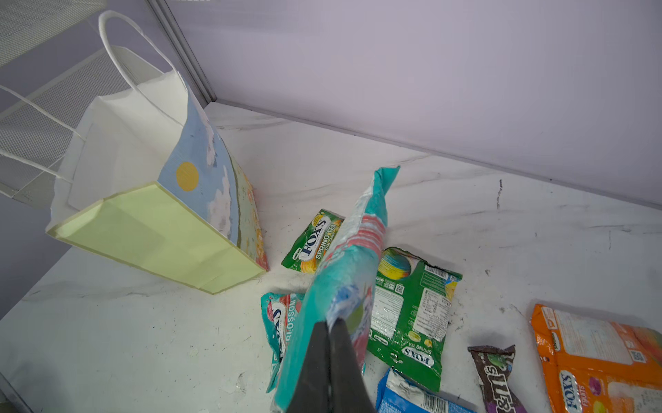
Please tell me whether the spot at pixel 360,69 or the spot at pixel 599,360 is farther from the camera.
a: the spot at pixel 599,360 b: the spot at pixel 360,69
-> b
I need to know: is the spot at pixel 277,304 nearer the camera than the spot at pixel 596,175 is?
a: No b: Yes
-> b
Find the distance between the spot at pixel 277,304 and the spot at pixel 284,240.
a: 0.13 meters b: 0.04 meters c: 0.07 meters d: 0.23 meters
-> a
what depth is the spot at pixel 284,240 at
a: 0.30 meters b: 0.76 meters c: 0.48 meters d: 1.22 meters
-> c
Between the spot at pixel 76,90 and the spot at pixel 201,52, what's closest to the camera?
a: the spot at pixel 201,52 b: the spot at pixel 76,90
-> b
If I drew a straight line from the spot at pixel 599,360 to the spot at pixel 596,175, how long would it be?
a: 0.33 meters b: 0.16 meters
-> a
